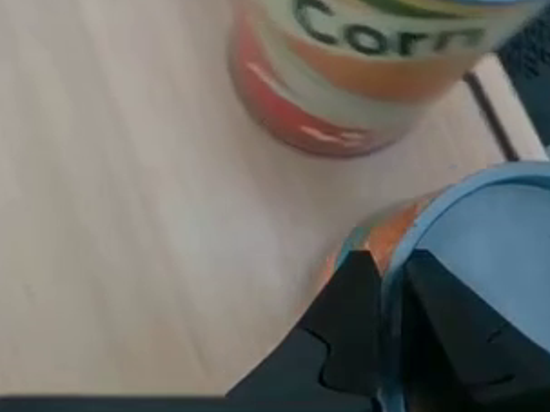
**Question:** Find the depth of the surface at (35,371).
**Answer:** 15.2 centimeters.

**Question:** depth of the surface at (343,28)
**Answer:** 10.2 centimeters.

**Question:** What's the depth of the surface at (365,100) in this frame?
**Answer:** 12.8 centimeters.

